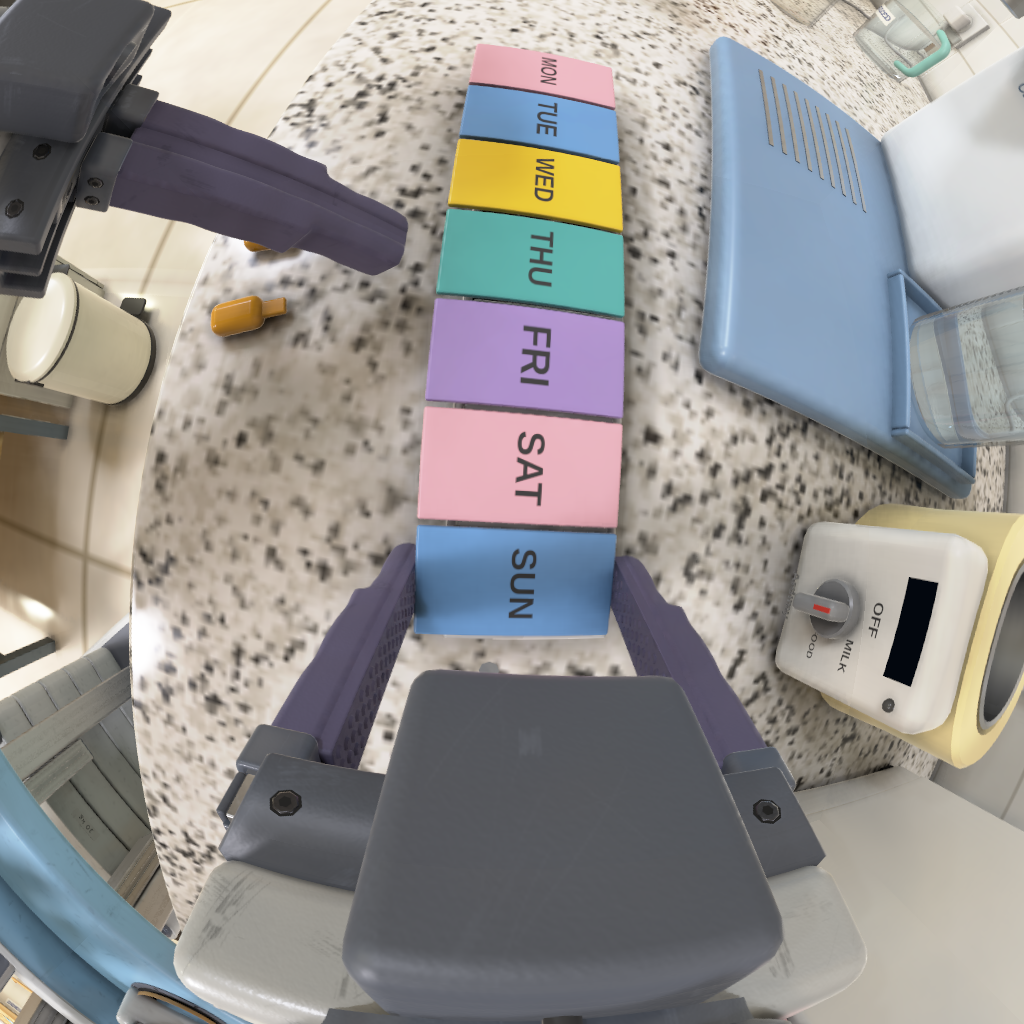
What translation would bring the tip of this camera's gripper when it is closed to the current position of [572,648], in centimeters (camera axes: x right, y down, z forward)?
(2.3, 3.6, 1.8)

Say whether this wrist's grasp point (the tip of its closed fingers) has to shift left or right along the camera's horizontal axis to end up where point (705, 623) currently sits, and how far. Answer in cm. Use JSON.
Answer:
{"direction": "right", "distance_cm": 8.9}

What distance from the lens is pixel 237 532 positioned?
0.527ft

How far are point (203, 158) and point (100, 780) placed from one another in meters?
0.99

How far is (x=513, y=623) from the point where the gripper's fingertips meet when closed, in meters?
0.02

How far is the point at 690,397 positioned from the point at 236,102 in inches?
69.34

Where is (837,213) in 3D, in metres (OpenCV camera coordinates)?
(0.190, -0.175, 0.177)

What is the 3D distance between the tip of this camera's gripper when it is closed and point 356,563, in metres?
0.06

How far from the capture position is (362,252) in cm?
12.6

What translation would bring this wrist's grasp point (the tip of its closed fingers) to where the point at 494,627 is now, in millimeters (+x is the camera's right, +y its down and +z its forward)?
(-8, 17, -16)

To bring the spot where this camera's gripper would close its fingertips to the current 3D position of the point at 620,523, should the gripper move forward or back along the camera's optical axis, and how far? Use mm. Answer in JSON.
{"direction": "forward", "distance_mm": 19}

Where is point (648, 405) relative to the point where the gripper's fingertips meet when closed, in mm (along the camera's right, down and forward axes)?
(57, -68, 19)

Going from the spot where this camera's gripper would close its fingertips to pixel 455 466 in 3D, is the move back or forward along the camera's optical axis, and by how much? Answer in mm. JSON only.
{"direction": "back", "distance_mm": 21}

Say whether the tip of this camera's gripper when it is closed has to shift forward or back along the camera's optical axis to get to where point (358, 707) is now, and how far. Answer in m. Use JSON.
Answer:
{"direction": "back", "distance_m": 0.081}

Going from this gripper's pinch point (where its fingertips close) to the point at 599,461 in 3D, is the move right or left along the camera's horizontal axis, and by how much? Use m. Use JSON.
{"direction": "right", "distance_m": 0.028}

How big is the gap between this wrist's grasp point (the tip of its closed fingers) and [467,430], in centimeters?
5.5

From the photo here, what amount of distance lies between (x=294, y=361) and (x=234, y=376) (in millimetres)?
27

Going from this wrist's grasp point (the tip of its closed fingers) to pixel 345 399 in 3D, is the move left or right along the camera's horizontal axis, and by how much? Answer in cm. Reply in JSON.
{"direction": "left", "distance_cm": 6.7}

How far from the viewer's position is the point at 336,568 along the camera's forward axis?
168 mm

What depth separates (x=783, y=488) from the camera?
20.0 centimetres
